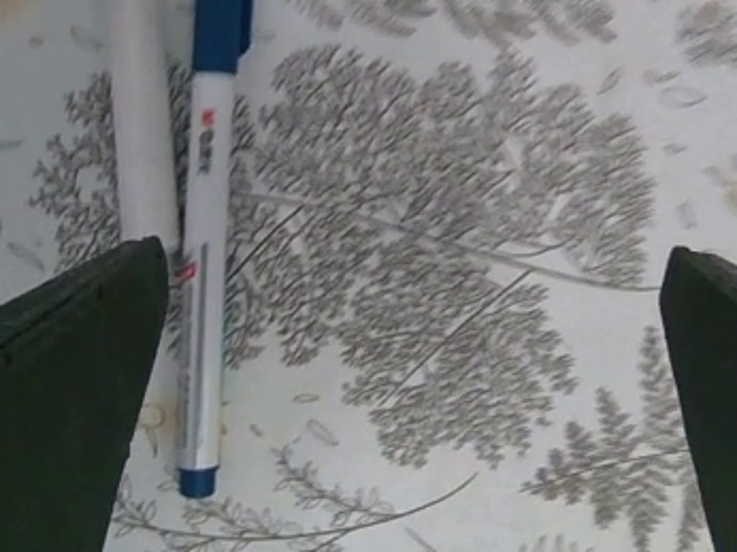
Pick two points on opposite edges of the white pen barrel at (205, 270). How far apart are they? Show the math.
True size: about 9.3 cm
Edges: (197, 470), (213, 74)
Size in pixels = sqrt((213 - 197)^2 + (470 - 74)^2) = 396 px
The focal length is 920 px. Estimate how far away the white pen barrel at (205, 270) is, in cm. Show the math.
Depth = focal length * true size / size in pixels = 920 * 9.3 / 396 = 21.6 cm
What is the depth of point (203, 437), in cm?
21.7
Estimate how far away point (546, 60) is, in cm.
24.0
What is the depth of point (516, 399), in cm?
23.9
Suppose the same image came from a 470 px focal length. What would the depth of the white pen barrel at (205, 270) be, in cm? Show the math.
Depth = focal length * true size / size in pixels = 470 * 9.3 / 396 = 11.0 cm
